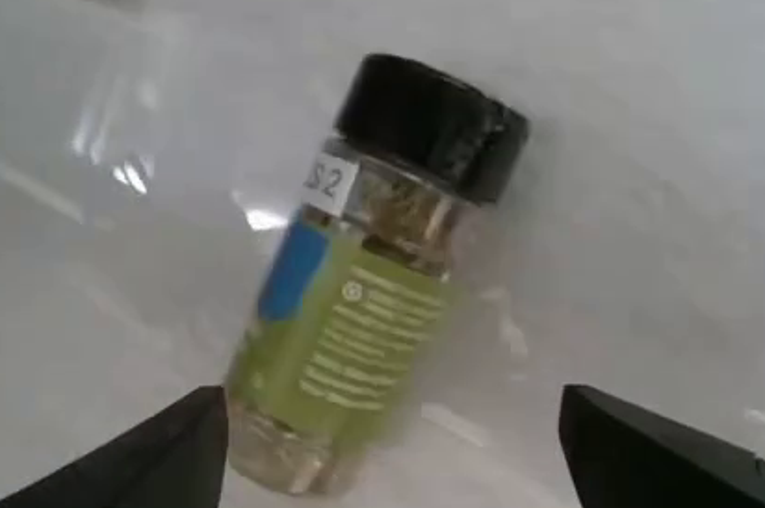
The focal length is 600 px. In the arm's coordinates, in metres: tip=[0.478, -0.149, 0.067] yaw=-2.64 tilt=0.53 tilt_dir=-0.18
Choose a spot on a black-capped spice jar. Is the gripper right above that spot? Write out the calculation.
Black-capped spice jar: at (361, 290)
Going straight down, the gripper lands at: (471, 365)
Error right in the picture ≈ -0.017 m
Error up in the picture ≈ 0.021 m
Picture right, in the arm's axes = (cos(yaw), sin(yaw)) = (cos(-2.64), sin(-2.64)) = (-0.877, -0.481)
Picture up, in the arm's axes = (-sin(yaw), cos(yaw)) = (0.481, -0.877)
Move = error right × picture right + error up × picture up = -0.017 × (-0.877, -0.481) + 0.021 × (0.481, -0.877) = (0.025, -0.010) m
Goal = tip + move = (0.478, -0.149) + (0.025, -0.010) = (0.503, -0.159) m
Length of the move = √(0.025² + (-0.010)²) = 0.027 m
Lined up (within 0.02 m)? 0.027 ≥ 0.02, so no
